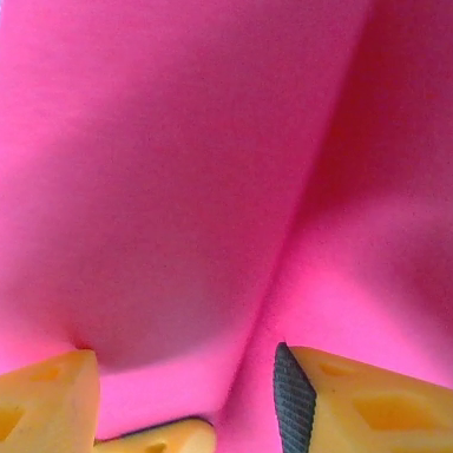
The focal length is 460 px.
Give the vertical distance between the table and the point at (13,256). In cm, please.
7.3 cm

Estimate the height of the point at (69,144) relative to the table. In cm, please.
6.6 cm

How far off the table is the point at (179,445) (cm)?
3.5 cm

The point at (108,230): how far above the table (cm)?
5.9 cm

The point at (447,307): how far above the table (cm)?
0.0 cm

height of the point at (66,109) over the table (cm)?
6.7 cm

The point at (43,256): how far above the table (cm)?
6.8 cm

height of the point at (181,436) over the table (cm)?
3.4 cm

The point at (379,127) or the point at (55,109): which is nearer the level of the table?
The point at (379,127)

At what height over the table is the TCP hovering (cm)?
4.4 cm

